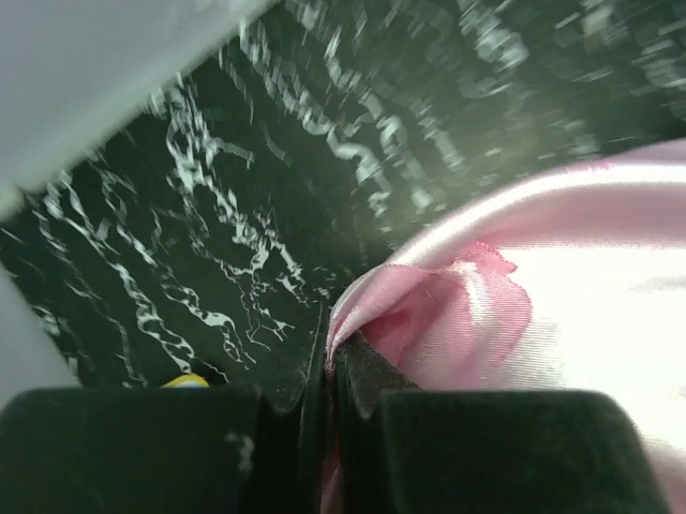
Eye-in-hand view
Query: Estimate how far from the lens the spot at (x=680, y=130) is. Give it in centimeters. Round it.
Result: approximately 38 centimeters
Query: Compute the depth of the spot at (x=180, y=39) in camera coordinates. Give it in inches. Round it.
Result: approximately 17 inches
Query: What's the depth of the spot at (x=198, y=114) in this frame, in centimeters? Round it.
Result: approximately 44 centimeters
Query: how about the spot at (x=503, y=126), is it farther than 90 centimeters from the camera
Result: no
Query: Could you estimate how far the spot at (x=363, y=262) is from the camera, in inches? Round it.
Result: approximately 16 inches
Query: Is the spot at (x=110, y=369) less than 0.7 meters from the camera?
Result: yes
